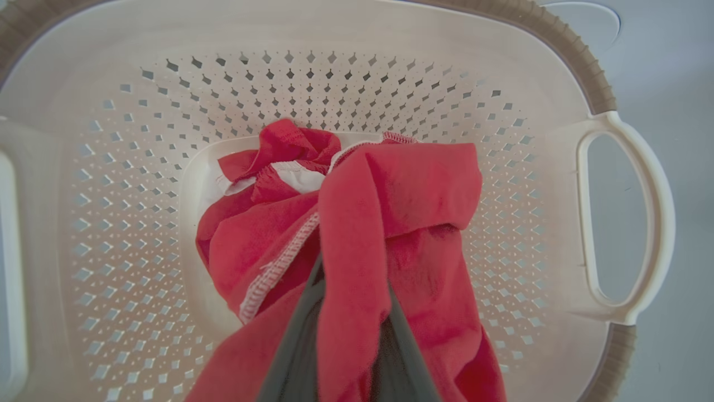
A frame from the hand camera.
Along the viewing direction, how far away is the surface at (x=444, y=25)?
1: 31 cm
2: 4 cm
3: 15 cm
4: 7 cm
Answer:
3
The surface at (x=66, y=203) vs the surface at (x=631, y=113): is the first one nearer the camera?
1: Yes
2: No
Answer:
1
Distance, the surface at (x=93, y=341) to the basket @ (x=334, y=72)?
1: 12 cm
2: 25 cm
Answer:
2
